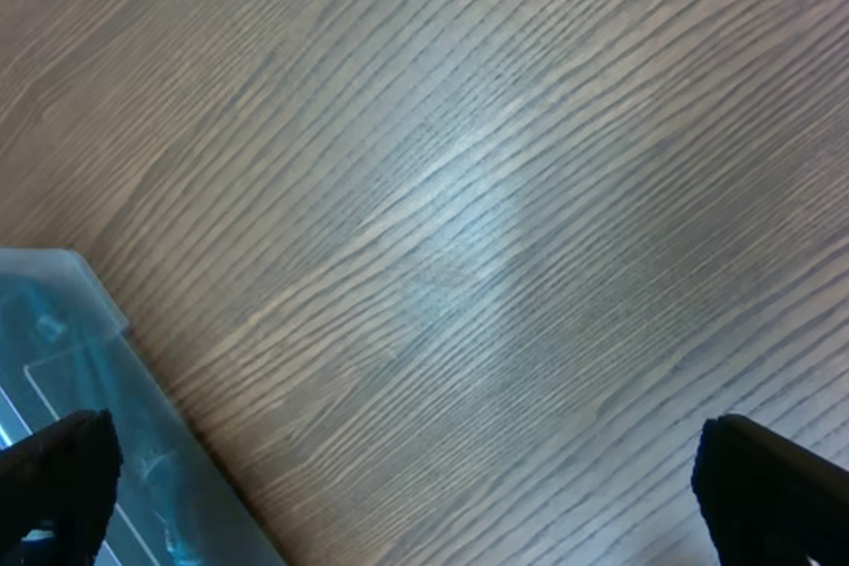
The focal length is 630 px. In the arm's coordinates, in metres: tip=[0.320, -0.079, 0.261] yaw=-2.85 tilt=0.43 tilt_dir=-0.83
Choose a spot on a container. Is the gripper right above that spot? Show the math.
Container: pixel (16, 314)
Spot straight below the gripper: (500, 256)
Error right in the image ≈ -0.262 m
Error up in the image ≈ -0.033 m
Image right, in the arm's axes = (cos(yaw), sin(yaw)) = (cos(-2.85), sin(-2.85)) = (-0.958, -0.287)
Image up, in the arm's axes = (-sin(yaw), cos(yaw)) = (0.287, -0.958)
Move = error right × image right + error up × image up = -0.262 × (-0.958, -0.287) + (-0.033) × (0.287, -0.958) = (0.242, 0.107) m
New position = tip + move = (0.320, -0.079) + (0.242, 0.107) = (0.562, 0.028) m
Distance to move = √(0.242² + 0.107²) = 0.265 m
Lined up (within 0.02 m)? 0.265 ≥ 0.02, so no
